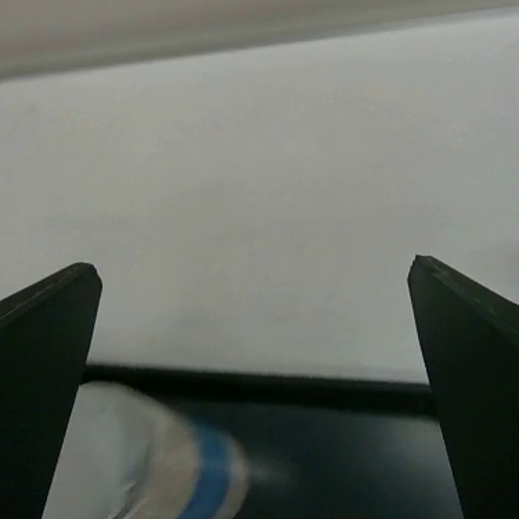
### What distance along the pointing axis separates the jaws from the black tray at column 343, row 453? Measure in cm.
The black tray at column 343, row 453 is 1.3 cm ahead.

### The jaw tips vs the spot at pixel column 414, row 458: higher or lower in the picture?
In the picture, the jaw tips appear higher than the spot at pixel column 414, row 458.

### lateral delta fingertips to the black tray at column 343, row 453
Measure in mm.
49 mm right, approximately.

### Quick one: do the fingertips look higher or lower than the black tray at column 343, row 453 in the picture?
In the picture, the fingertips appear higher than the black tray at column 343, row 453.

